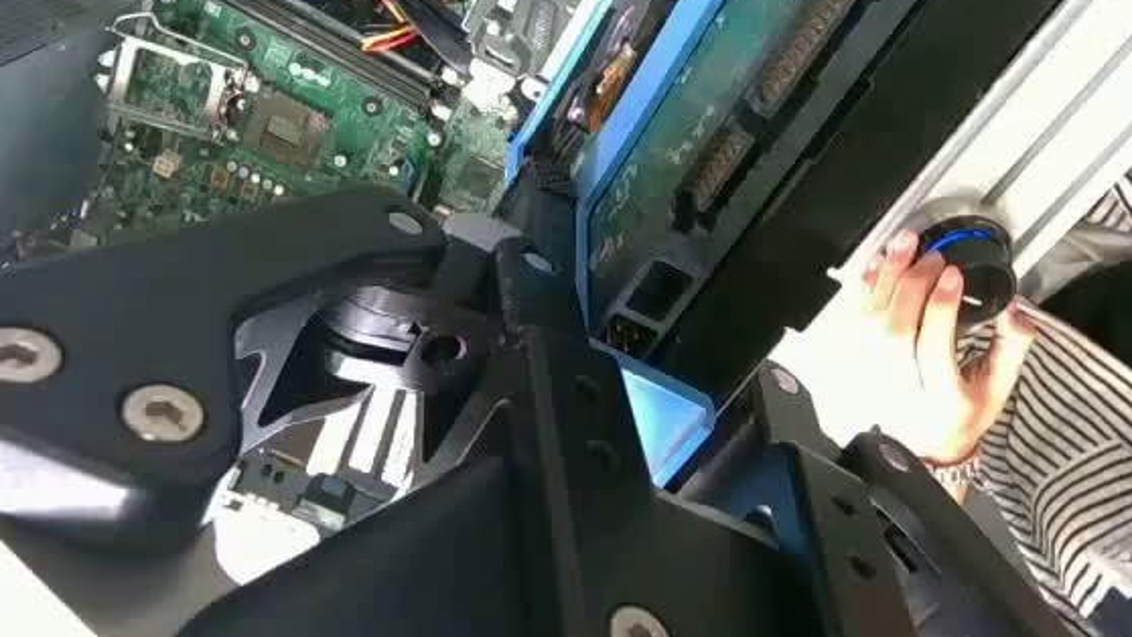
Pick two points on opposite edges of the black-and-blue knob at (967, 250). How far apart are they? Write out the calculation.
True span ≈ 6.4 cm
Opposite edges: (946, 216), (1004, 310)
Apparent span = √((1004 − 946)² + (310 − 216)²) = 110 px
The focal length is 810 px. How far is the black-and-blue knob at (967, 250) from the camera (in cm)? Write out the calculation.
Depth = focal length × true span / apparent span = 810 × 6.4 / 110 = 47.1 cm
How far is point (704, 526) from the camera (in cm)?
8.5
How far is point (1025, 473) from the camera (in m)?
0.744
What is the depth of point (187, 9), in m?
0.427
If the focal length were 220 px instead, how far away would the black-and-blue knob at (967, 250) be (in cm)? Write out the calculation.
Depth = focal length × true span / apparent span = 220 × 6.4 / 110 = 12.8 cm
